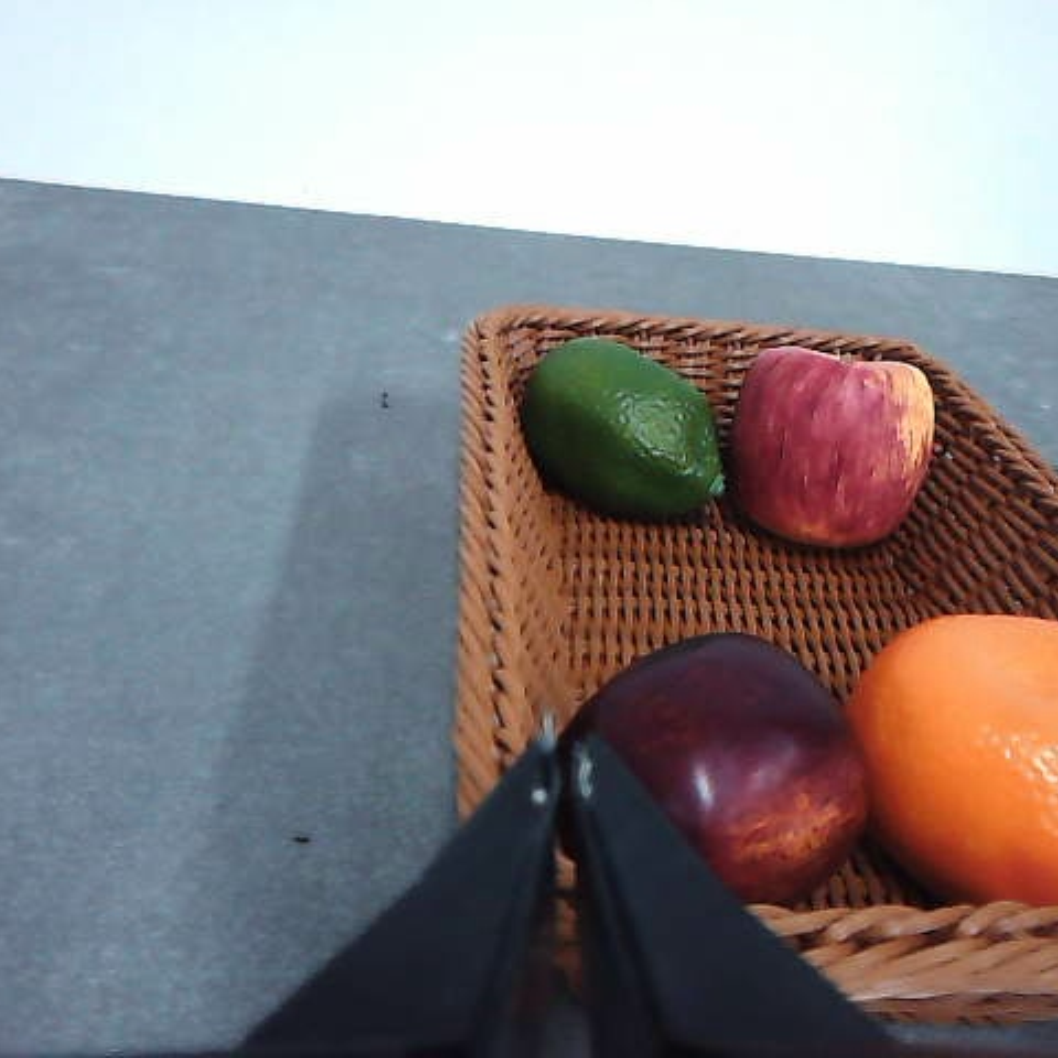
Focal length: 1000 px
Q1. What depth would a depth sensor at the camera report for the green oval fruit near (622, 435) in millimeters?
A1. It's 348 mm away.

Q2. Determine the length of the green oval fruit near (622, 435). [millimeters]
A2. It's about 79 mm long.

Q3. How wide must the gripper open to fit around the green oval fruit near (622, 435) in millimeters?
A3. The green oval fruit near (622, 435): about 56 mm.

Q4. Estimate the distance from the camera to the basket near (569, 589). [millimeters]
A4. Close to 335 mm.

